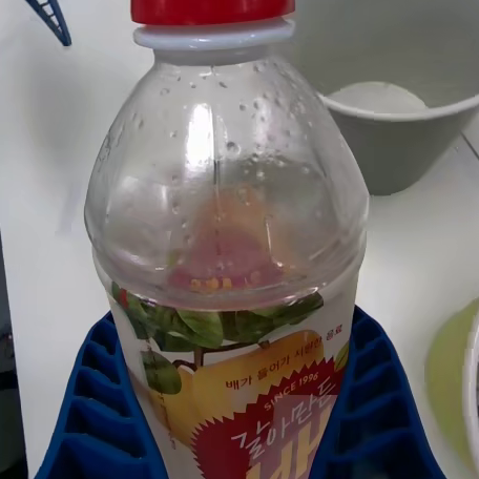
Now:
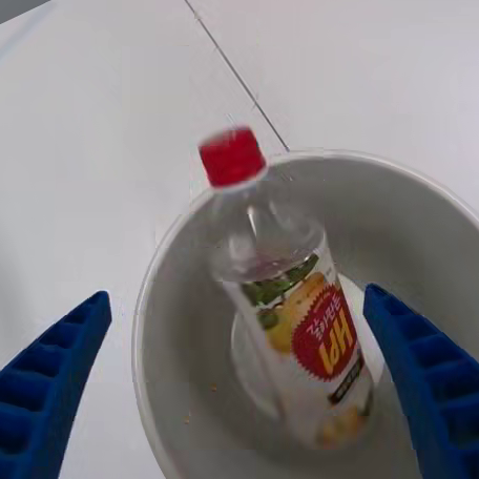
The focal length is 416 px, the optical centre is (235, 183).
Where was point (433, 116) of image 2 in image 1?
out of view
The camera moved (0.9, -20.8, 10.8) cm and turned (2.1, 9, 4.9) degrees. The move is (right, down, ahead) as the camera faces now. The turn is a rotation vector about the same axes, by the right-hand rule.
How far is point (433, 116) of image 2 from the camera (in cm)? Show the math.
Same point in image 1: out of view, so can't triangulate
Depth ≈ 49.6 cm
